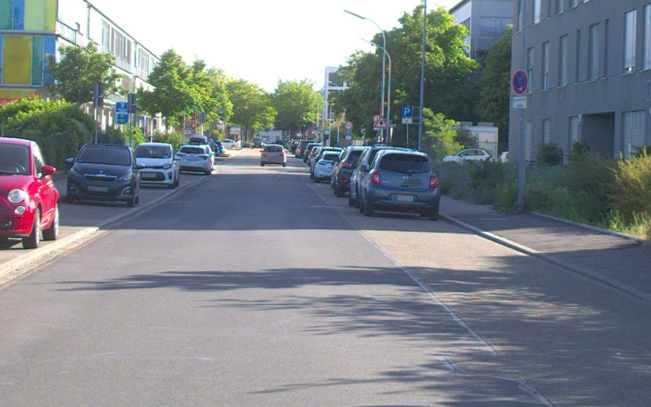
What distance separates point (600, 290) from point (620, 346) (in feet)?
19.2

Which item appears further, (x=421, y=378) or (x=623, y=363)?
(x=623, y=363)

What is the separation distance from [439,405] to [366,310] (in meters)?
6.07

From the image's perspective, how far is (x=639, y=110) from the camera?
2821 inches

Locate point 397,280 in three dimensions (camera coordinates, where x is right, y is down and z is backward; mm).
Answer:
(819, 875, -20363)

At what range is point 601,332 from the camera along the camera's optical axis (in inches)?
617

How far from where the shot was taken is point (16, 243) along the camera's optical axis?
82.3 feet

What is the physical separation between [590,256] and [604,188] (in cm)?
1312

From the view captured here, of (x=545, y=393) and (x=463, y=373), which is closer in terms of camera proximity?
(x=545, y=393)

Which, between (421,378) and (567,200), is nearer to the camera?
(421,378)

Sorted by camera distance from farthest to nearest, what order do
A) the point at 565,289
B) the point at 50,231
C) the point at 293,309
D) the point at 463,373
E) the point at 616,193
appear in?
the point at 616,193 → the point at 50,231 → the point at 565,289 → the point at 293,309 → the point at 463,373

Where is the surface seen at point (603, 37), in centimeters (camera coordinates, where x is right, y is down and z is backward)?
(1236, -734, -7963)

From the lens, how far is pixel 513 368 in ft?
41.3

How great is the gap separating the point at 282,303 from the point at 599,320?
300cm

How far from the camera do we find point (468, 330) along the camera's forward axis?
597 inches

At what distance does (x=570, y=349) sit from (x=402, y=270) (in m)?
8.09

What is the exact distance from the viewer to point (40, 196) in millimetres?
23859

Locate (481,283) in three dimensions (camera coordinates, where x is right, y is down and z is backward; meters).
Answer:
(1.79, 0.91, -20.57)

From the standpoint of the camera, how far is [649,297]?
20.0 m

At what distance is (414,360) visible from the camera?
12.8 meters

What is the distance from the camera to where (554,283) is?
69.6 feet

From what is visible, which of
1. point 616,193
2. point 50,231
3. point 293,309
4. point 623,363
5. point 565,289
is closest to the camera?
point 623,363

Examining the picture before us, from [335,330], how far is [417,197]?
82.6ft
